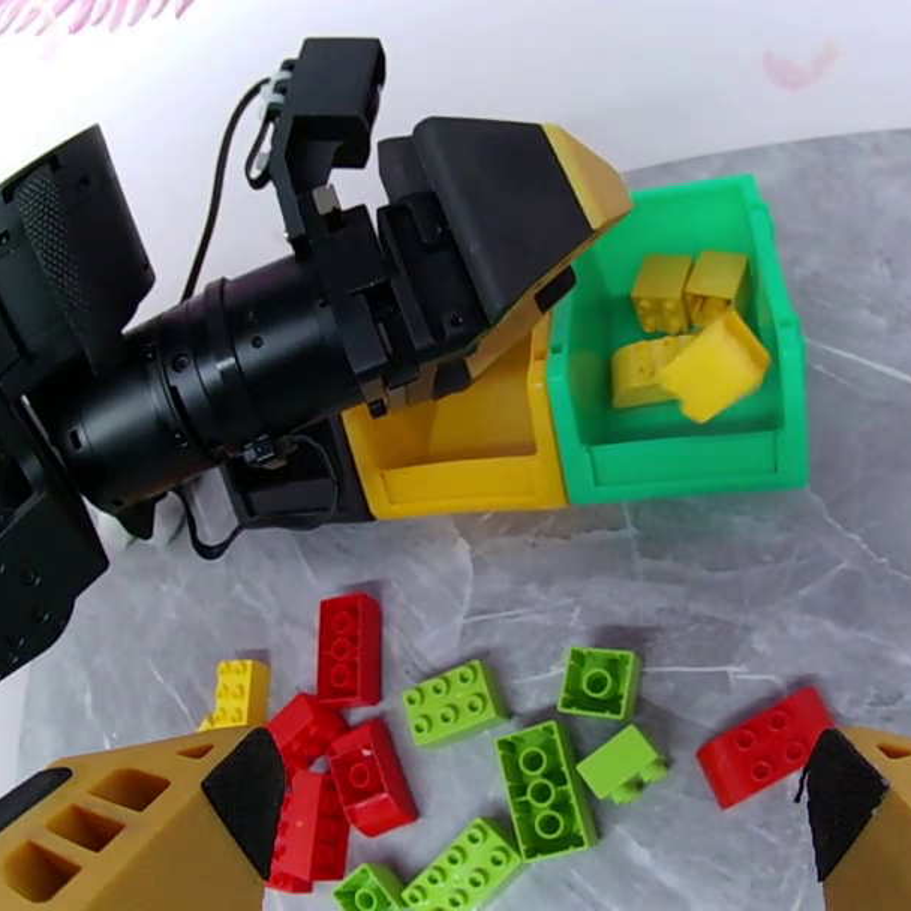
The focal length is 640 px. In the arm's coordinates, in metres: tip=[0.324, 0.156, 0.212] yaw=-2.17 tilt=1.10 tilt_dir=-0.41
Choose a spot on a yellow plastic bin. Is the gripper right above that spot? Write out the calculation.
Yellow plastic bin: pixel (445, 469)
Spot straight below the gripper: (705, 798)
Offset right in the image ≈ -0.114 m
Offset up in the image ≈ 0.174 m
Image right, in the arm's axes = (cos(yaw), sin(yaw)) = (cos(-2.17), sin(-2.17)) = (-0.564, -0.826)
Image up, in the arm's axes = (-sin(yaw), cos(yaw)) = (0.826, -0.564)
Move = offset right × image right + offset up × image up = -0.114 × (-0.564, -0.826) + 0.174 × (0.826, -0.564) = (0.208, -0.004) m
New position = tip + move = (0.324, 0.156) + (0.208, -0.004) = (0.532, 0.152) m
Distance to move = √(0.208² + (-0.004)²) = 0.208 m
Lined up (within 0.02 m)? 0.208 ≥ 0.02, so no
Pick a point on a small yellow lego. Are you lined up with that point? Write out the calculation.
Small yellow lego: pixel (658, 289)
Spot straight below the gripper: (705, 798)
Offset right in the image ≈ 0.014 m (measured parallel to the ground, though from here the point appears left of the landing spot)
Offset up in the image ≈ 0.278 m
Image right, in the arm's axes = (cos(yaw), sin(yaw)) = (cos(-2.17), sin(-2.17)) = (-0.564, -0.826)
Image up, in the arm's axes = (-sin(yaw), cos(yaw)) = (0.826, -0.564)
Move = offset right × image right + offset up × image up = 0.014 × (-0.564, -0.826) + 0.278 × (0.826, -0.564) = (0.222, -0.168) m
New position = tip + move = (0.324, 0.156) + (0.222, -0.168) = (0.546, -0.012) m
Distance to move = √(0.222² + (-0.168)²) = 0.278 m
Lined up (within 0.02 m)? 0.278 ≥ 0.02, so no
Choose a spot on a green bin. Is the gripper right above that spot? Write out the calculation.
Green bin: pixel (628, 453)
Spot straight below the gripper: (705, 798)
Offset right in the image ≈ -0.016 m
Offset up in the image ≈ 0.161 m
Image right, in the arm's axes = (cos(yaw), sin(yaw)) = (cos(-2.17), sin(-2.17)) = (-0.564, -0.826)
Image up, in the arm's axes = (-sin(yaw), cos(yaw)) = (0.826, -0.564)
Move = offset right × image right + offset up × image up = -0.016 × (-0.564, -0.826) + 0.161 × (0.826, -0.564) = (0.142, -0.078) m
New position = tip + move = (0.324, 0.156) + (0.142, -0.078) = (0.466, 0.078) m
Distance to move = √(0.142² + (-0.078)²) = 0.162 m
Lined up (within 0.02 m)? 0.162 ≥ 0.02, so no
